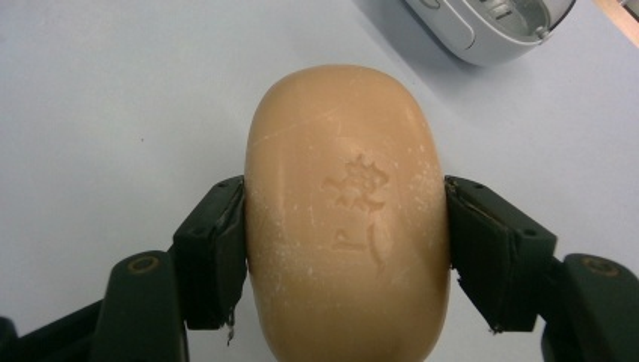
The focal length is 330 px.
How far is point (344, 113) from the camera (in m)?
0.084
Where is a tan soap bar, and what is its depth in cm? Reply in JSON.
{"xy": [347, 237], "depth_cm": 7.6}
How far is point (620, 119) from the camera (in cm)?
25.8
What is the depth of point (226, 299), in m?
0.074
